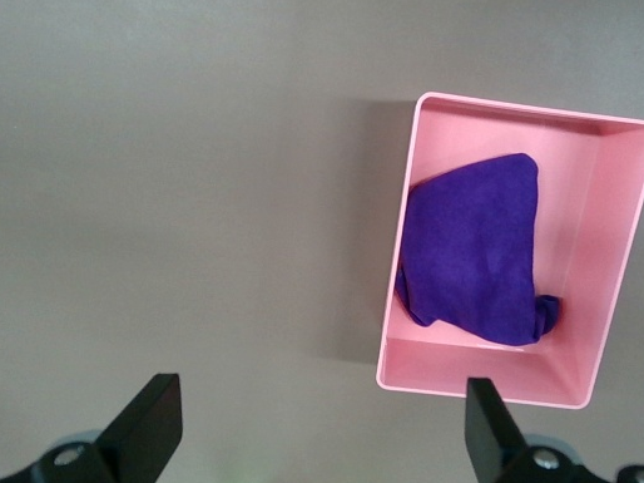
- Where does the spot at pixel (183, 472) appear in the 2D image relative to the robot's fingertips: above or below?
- Below.
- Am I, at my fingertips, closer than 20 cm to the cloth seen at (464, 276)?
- No.
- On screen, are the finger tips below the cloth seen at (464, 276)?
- Yes.
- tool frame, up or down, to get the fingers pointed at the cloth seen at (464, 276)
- Down.
